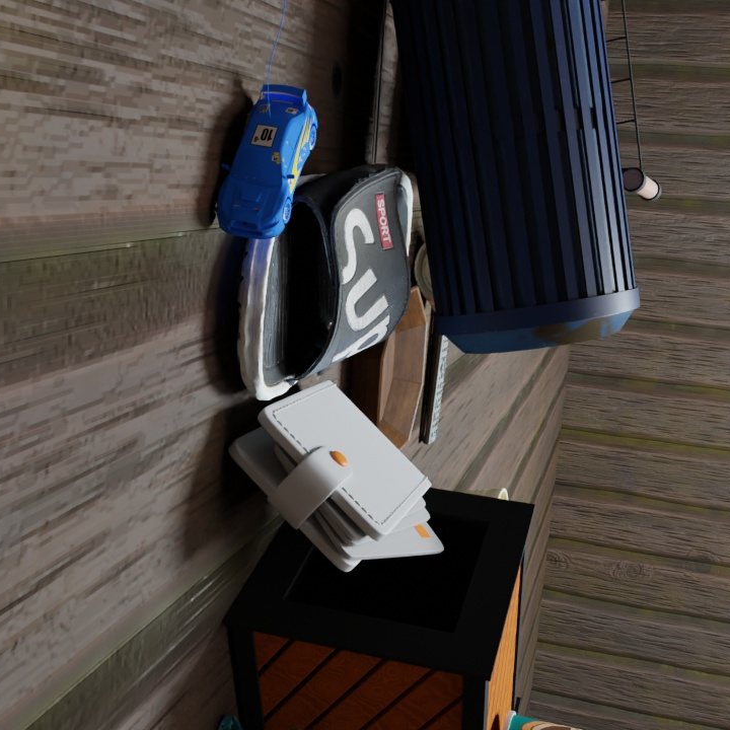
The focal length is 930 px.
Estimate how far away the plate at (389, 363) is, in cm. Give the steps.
Edges: (412, 289), (412, 434)
Real size parallel to the image plane ≈ 10.7 cm
Apparent size = 434 - 289 = 145 px
Depth = focal length × real size / apparent size = 930 × 10.7 / 145 = 68.6 cm
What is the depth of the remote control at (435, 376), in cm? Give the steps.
Edges: (434, 311), (421, 443)
Real size parallel to the image plane ≈ 12.6 cm
Apparent size = √((434 - 421)² + (443 - 311)²) = 133 px
Depth = focal length × real size / apparent size = 930 × 12.6 / 133 = 88.1 cm
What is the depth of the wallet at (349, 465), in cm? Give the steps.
Edges: (283, 397), (437, 554)
Real size parallel to the image plane ≈ 11.6 cm
Apparent size = √((437 - 283)² + (554 - 397)²) = 220 px
Depth = focal length × real size / apparent size = 930 × 11.6 / 220 = 49.0 cm
